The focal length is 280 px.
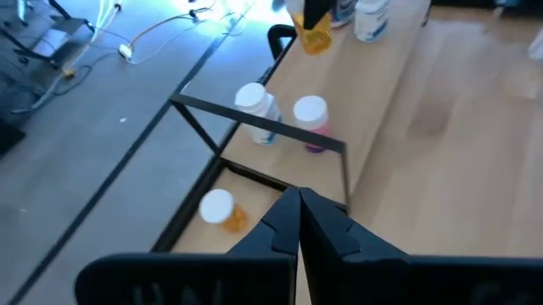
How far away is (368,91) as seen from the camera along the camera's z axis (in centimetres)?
40.3

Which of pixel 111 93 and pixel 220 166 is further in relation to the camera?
pixel 111 93

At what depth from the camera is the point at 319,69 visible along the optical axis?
453 millimetres

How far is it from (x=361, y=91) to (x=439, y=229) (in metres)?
0.212

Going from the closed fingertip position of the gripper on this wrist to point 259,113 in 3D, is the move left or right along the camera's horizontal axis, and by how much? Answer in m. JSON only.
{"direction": "left", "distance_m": 0.028}

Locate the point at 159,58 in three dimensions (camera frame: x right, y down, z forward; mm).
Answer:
(-873, -747, 2098)

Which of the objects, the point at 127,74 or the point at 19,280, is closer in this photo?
the point at 19,280

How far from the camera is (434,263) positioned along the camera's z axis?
3.5 cm

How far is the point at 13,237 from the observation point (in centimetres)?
156.5

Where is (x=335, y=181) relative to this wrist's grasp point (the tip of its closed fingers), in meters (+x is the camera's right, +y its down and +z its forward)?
(0.068, 0.015, 0.238)

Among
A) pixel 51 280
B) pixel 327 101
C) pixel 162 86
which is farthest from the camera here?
pixel 162 86

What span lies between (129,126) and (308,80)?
1.678 meters

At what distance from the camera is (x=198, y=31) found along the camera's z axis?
2.139m

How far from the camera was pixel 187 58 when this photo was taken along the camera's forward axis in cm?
200.2

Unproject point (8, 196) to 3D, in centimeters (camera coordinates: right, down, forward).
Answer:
(-170.5, 27.1, 175.1)

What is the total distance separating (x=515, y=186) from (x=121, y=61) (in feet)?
8.388

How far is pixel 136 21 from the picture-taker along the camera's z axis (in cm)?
247.6

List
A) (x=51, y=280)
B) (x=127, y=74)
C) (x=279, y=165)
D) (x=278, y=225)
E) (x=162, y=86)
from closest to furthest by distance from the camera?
(x=278, y=225)
(x=279, y=165)
(x=51, y=280)
(x=162, y=86)
(x=127, y=74)

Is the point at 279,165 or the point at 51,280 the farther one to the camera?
the point at 51,280

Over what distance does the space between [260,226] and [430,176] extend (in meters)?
0.362

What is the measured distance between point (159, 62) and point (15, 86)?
3.999 ft

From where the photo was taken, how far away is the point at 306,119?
30.9 centimetres

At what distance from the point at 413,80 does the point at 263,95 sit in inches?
10.62

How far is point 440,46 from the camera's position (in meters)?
0.469

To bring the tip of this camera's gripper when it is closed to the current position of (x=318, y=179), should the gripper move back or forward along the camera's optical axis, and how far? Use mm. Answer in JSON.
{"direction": "forward", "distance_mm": 247}

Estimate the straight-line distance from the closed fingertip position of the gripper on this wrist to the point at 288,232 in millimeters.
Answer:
41

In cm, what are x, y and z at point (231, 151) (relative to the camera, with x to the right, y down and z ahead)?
(-6.4, -0.6, 41.4)
